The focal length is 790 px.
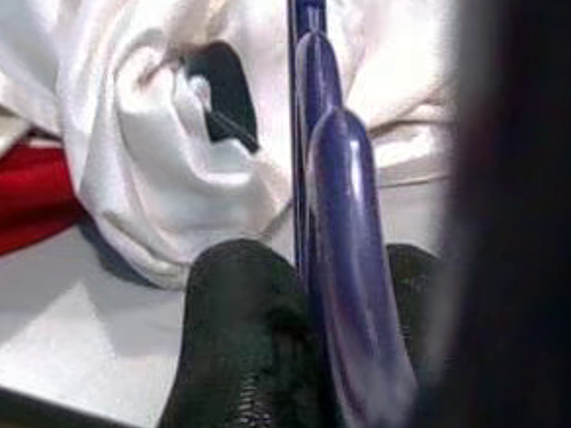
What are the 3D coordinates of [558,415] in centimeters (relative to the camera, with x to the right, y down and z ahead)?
(2.5, 1.8, 7.0)

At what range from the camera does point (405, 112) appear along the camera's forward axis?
34.7 centimetres

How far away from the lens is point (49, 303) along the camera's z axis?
258mm

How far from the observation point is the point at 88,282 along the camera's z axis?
265 mm

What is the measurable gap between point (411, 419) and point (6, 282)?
21.6 centimetres

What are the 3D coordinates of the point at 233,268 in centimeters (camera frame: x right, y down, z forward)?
(-0.5, 0.6, 8.3)

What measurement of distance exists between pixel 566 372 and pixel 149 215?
183mm

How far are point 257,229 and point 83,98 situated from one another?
7.1 centimetres

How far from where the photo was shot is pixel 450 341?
7.4cm

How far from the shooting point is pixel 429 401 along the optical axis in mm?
72

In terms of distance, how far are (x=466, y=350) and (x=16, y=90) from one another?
22.6cm

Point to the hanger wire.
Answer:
(304, 55)

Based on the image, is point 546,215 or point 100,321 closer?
point 546,215

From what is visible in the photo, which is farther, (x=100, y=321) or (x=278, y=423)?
(x=100, y=321)

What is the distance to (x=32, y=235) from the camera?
268 millimetres

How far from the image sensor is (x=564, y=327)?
0.227 feet

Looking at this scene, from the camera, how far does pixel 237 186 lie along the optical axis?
247 millimetres
